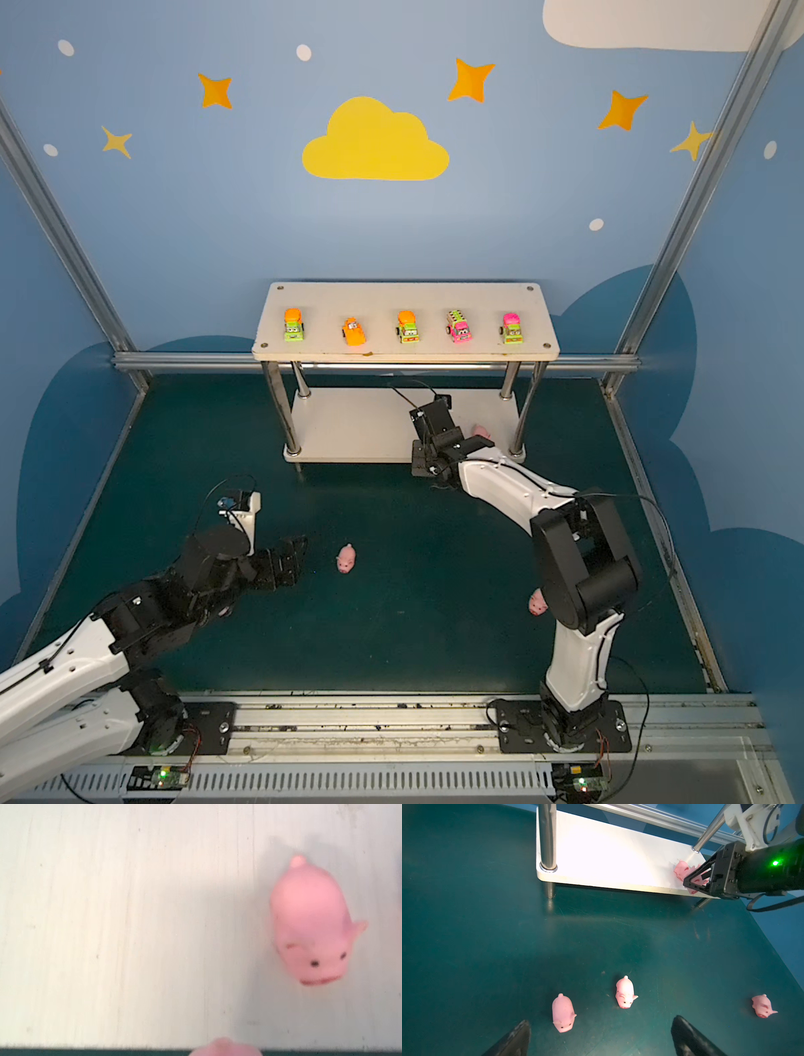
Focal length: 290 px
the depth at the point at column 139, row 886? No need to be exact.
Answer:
I'd estimate 6 in.
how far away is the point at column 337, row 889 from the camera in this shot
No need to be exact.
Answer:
4 in from the camera.
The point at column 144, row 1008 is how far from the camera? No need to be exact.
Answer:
Roughly 5 in.
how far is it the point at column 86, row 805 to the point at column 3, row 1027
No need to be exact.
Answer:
4 in or so.
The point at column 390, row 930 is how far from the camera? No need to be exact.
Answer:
Somewhere near 5 in.
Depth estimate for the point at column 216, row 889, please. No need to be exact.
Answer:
About 6 in.
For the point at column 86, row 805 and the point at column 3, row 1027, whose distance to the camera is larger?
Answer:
My answer is the point at column 86, row 805.
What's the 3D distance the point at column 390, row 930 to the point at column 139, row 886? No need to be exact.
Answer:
About 5 in, straight-line.
